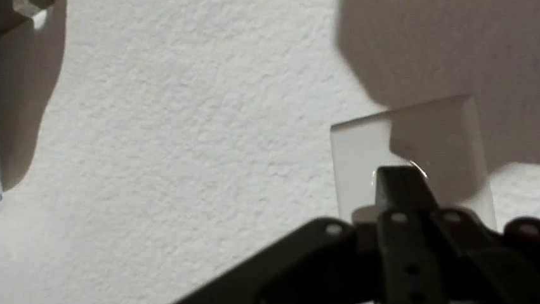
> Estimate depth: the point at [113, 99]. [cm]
about 34.6cm
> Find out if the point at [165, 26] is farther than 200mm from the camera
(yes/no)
yes
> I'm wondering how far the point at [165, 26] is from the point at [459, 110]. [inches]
about 8.1in
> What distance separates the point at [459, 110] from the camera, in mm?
about 189mm
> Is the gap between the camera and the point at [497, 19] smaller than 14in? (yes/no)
yes
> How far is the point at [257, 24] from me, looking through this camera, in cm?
about 26.5cm
